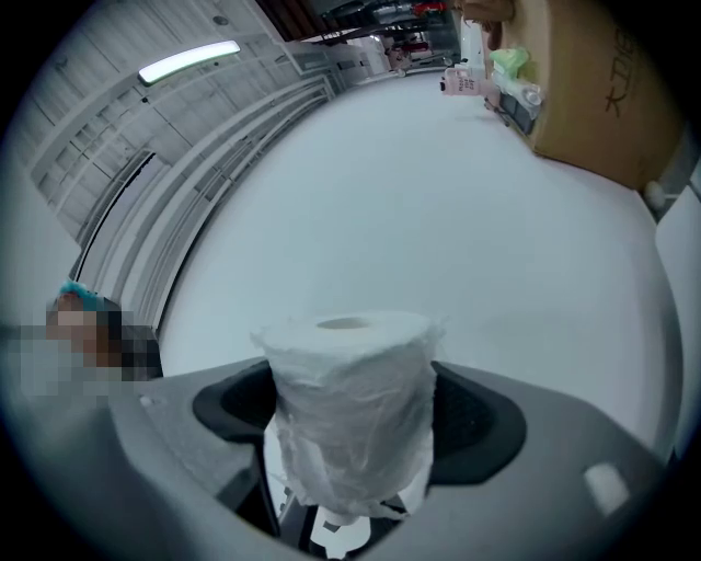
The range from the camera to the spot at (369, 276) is 0.344 m.
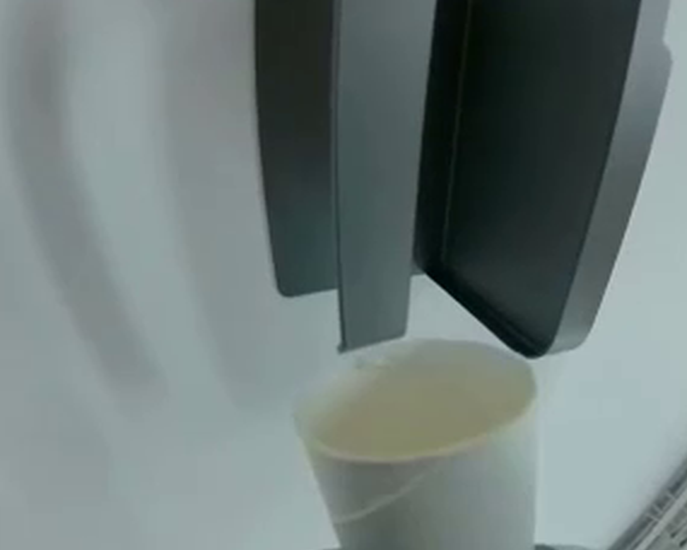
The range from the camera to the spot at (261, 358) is 0.203 m.
